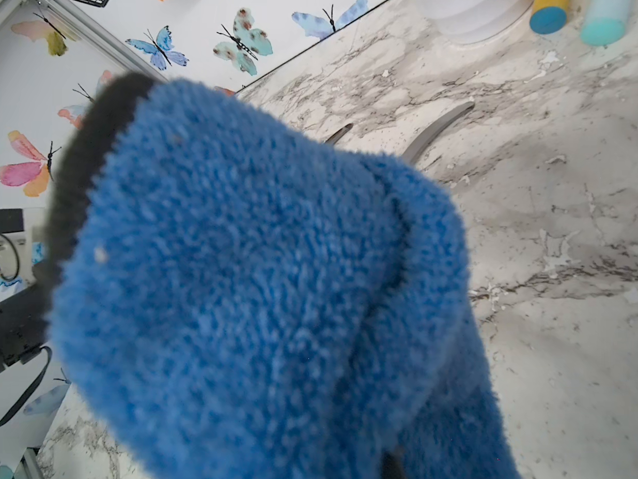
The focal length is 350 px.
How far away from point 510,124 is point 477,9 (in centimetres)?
10.3

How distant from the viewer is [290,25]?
601mm

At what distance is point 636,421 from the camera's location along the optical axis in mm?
164

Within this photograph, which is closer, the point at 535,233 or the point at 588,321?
the point at 588,321

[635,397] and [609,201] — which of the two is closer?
[635,397]

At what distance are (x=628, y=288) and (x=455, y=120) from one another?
0.18 m

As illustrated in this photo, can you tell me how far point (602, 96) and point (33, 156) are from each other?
87.6cm

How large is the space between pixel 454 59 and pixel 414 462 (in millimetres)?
361

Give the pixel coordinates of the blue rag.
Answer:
(251, 282)

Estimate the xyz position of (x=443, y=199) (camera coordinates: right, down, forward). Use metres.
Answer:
(0.025, -0.008, 0.069)

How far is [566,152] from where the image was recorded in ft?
0.76

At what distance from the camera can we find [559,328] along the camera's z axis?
0.644 feet

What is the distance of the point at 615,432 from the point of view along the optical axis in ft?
0.55

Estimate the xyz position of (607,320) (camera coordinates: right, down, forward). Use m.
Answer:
(0.151, 0.039, 0.184)

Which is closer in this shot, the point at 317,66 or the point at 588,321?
the point at 588,321

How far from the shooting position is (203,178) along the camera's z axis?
0.05 meters

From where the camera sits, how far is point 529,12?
29.6cm

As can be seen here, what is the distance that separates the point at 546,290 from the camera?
0.681 ft
